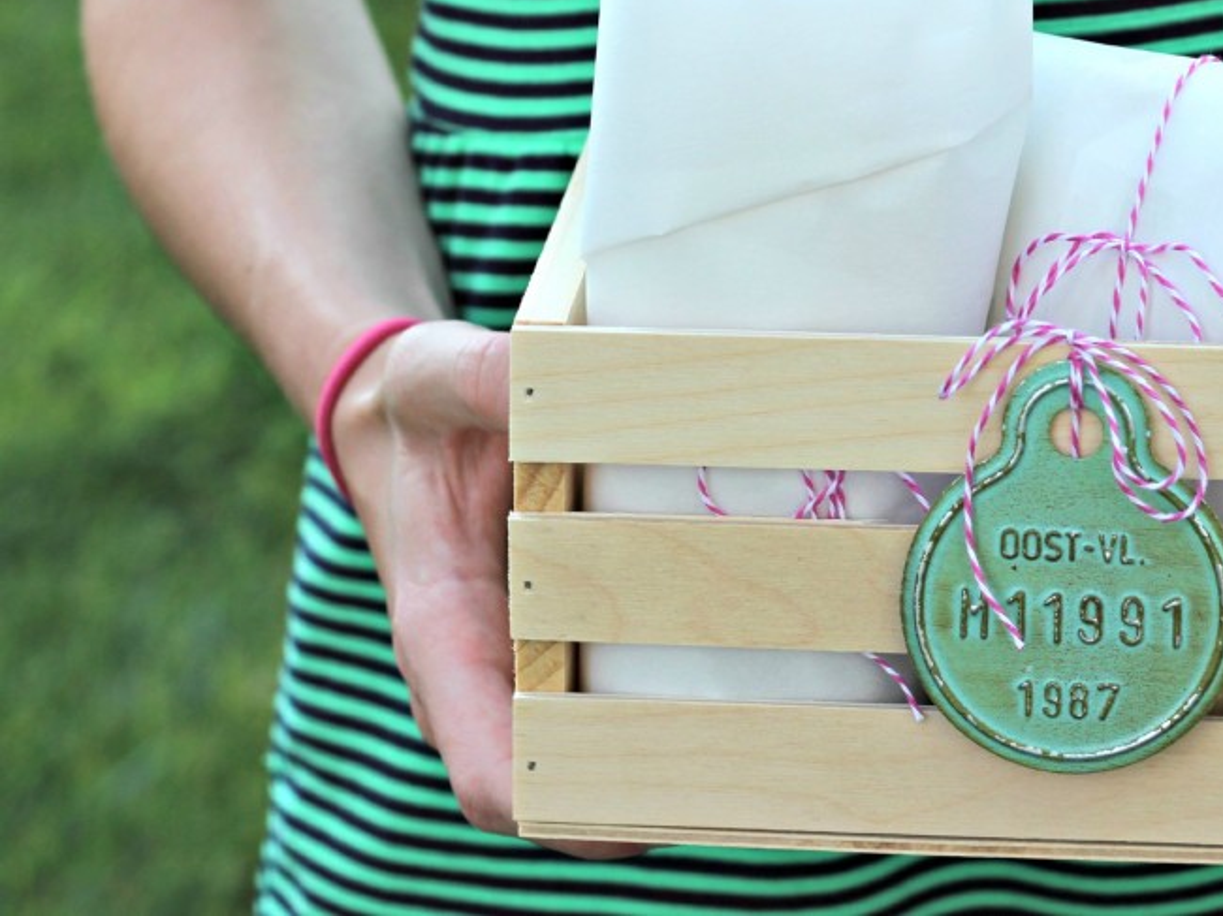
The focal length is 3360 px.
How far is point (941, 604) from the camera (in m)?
0.695
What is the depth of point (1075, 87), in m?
0.731
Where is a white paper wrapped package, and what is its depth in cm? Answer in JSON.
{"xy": [796, 162], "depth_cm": 69.1}
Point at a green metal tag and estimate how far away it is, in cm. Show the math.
Location: (1069, 599)
Endpoints: (1024, 382), (1109, 768)
Size in the image = sqrt((1109 - 1024)^2 + (768 - 382)^2) = 395 px
Actual size ≈ 8.2 cm
Distance = focal length * actual size / size in the image = 3360 * 8.2 / 395 = 69.8 cm
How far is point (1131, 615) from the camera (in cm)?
69.3
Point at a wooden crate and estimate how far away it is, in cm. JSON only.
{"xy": [864, 597], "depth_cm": 70.1}
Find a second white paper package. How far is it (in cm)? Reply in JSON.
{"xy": [1212, 200], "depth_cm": 72.2}
